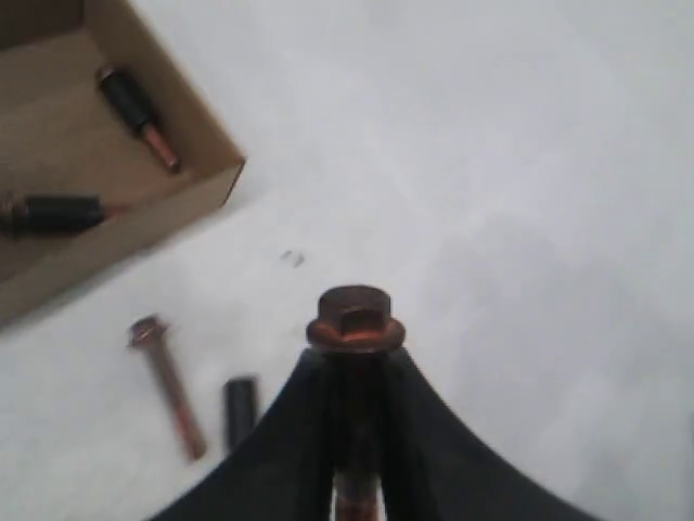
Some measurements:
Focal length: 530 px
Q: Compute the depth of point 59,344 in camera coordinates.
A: 26.6 cm
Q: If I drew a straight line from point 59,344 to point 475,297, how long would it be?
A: 28.4 cm
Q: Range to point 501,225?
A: 46.6 cm
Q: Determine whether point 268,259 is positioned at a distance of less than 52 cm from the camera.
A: yep
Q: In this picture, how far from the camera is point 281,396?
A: 9.3 cm
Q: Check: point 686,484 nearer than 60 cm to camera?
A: yep
